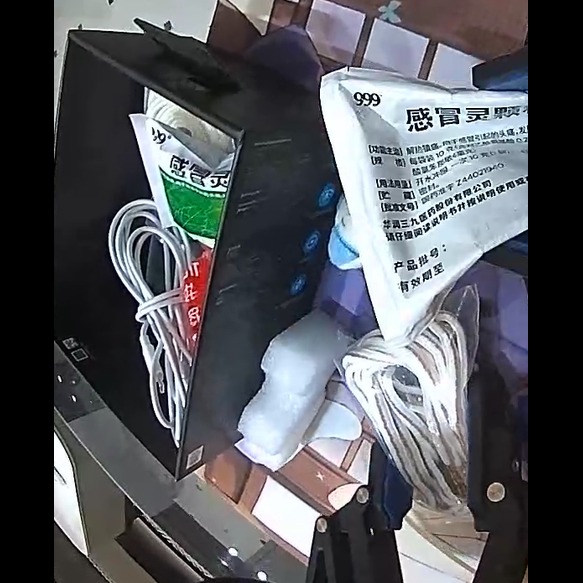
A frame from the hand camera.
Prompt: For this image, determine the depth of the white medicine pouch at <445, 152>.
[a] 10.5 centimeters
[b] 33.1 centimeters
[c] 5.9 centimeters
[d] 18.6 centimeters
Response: [a] 10.5 centimeters

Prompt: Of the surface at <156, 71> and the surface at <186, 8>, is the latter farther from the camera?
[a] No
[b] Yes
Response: [b] Yes

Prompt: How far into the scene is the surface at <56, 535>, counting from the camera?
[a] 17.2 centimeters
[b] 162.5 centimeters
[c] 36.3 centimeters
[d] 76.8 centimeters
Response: [b] 162.5 centimeters

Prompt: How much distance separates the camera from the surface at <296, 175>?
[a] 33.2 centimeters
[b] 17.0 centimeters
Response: [b] 17.0 centimeters

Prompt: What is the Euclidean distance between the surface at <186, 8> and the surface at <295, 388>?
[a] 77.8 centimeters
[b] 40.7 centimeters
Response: [a] 77.8 centimeters

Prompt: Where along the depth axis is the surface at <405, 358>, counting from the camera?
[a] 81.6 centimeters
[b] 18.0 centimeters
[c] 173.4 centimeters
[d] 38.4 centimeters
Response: [b] 18.0 centimeters

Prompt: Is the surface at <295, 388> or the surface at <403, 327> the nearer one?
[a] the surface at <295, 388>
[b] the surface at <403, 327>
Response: [b] the surface at <403, 327>

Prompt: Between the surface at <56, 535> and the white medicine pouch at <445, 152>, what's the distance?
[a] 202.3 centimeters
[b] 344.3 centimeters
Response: [a] 202.3 centimeters

